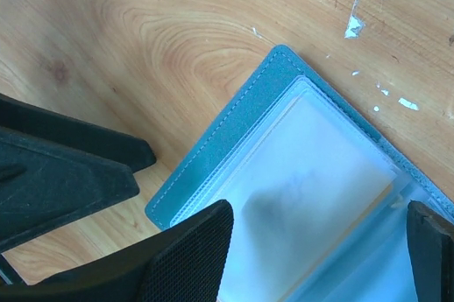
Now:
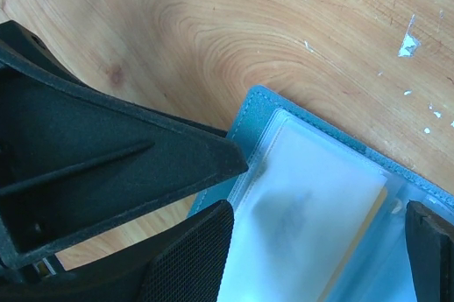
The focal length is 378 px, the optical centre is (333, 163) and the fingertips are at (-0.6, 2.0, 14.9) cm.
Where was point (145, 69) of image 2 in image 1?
[91, 64]
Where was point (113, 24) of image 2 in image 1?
[52, 19]
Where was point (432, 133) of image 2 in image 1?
[381, 111]
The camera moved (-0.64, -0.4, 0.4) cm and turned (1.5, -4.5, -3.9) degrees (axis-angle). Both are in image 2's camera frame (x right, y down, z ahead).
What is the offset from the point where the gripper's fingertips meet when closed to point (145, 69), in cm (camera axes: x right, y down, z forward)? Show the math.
Same point in image 1: (91, 64)
Lens distortion: small
With the camera's turn undone = (91, 64) rotated by (-1.5, 4.5, 3.9) degrees = (139, 64)
Shift in x = 139 - 145 = -6 px, too small to triangulate
Depth ≈ 21.4 cm
Right of the camera = (x - centre x) × depth / focal length = (145 - 333) × 21.4 / 378 = -10.6 cm
Down from the camera = (y - centre y) × depth / focal length = (69 - 163) × 21.4 / 378 = -5.3 cm
From the fingertips = (right, down, depth) - fingertips = (-10.6, -5.3, 21.4) - (-0.6, 2.0, 14.9) = (-10.0, -7.3, 6.5) cm
Would closing now pinch that exact spot? no
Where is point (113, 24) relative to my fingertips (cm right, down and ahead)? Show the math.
Same point in image 1: (52, 19)
Lens distortion: small
With the camera's turn undone = (52, 19) rotated by (-1.5, 4.5, 3.9) degrees = (107, 21)
Shift in x = 107 - 113 = -6 px, too small to triangulate
Depth ≈ 22.5 cm
Right of the camera ≈ -13.3 cm
Down from the camera ≈ -8.4 cm
From the fingertips = (right, down, depth) - fingertips = (-13.3, -8.4, 22.5) - (-0.6, 2.0, 14.9) = (-12.7, -10.4, 7.6) cm
Would closing now pinch that exact spot? no
